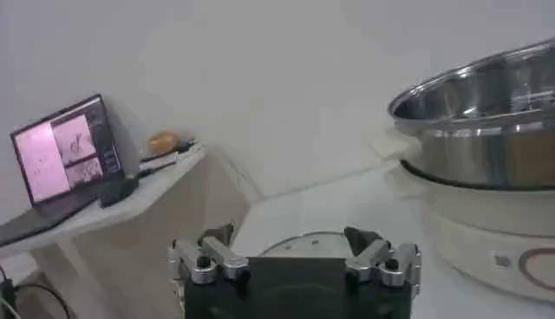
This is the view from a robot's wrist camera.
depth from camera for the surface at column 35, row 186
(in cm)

88.8

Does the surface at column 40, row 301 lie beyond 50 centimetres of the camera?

yes

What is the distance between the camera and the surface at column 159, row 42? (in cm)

74.3

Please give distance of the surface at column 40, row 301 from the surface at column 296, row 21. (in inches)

54.0

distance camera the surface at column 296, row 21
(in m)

0.669

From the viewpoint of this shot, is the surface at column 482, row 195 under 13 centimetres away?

no

